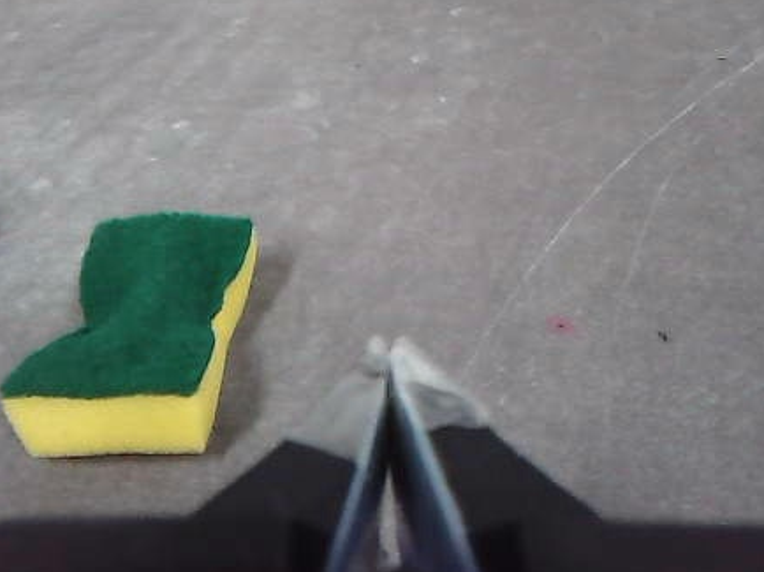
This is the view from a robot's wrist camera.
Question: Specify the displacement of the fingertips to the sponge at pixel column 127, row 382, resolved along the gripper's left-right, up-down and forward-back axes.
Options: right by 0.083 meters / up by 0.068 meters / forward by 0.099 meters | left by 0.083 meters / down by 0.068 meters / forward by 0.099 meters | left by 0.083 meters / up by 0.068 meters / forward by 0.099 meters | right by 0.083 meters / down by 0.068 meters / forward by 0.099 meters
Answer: left by 0.083 meters / down by 0.068 meters / forward by 0.099 meters

